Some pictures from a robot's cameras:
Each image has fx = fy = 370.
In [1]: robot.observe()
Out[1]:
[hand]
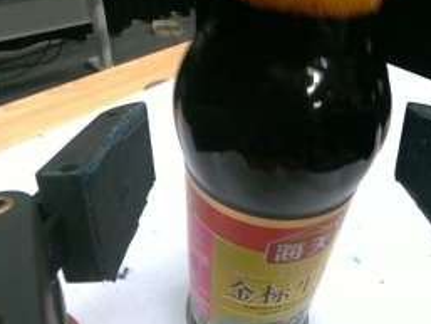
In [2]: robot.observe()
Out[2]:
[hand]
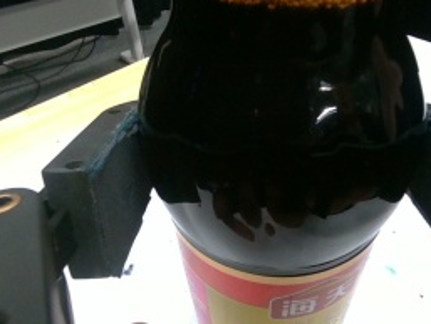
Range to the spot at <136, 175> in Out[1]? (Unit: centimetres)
9.7 centimetres
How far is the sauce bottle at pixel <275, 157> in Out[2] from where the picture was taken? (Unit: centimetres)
7.0 centimetres
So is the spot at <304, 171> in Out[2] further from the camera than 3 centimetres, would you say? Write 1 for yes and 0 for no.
1
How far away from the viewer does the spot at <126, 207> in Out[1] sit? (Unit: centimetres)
9.1 centimetres
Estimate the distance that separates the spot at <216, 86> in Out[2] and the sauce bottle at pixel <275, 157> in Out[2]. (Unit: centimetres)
1.7 centimetres
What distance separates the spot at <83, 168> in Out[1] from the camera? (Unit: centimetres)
7.4 centimetres
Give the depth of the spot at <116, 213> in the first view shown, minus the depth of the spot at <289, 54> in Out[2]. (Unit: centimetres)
2.3 centimetres
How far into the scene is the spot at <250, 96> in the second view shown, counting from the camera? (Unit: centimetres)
6.7 centimetres
